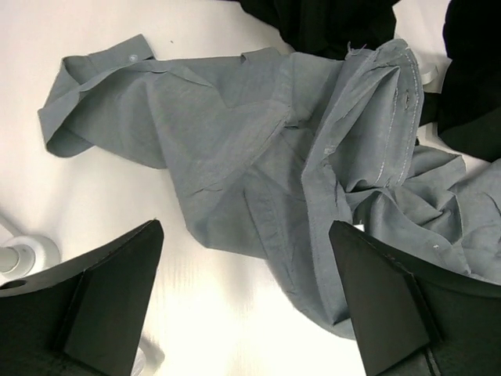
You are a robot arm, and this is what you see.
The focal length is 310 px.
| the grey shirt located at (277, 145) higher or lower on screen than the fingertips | Higher |
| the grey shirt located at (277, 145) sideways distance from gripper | Right 2.7cm |
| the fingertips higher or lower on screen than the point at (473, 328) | Higher |
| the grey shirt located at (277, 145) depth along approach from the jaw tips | 15.1cm |
